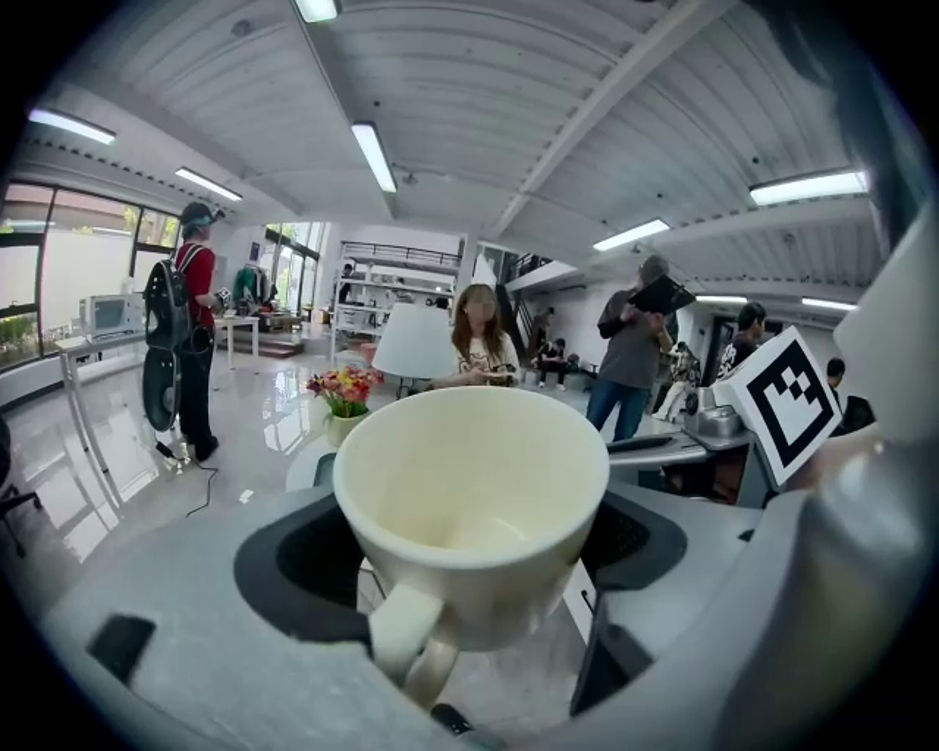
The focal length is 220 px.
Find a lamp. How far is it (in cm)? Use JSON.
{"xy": [415, 348], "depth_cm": 49.2}
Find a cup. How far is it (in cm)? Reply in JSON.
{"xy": [471, 492], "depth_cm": 10.3}
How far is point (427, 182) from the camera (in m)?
2.414
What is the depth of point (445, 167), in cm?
208.3
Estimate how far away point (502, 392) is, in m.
0.102
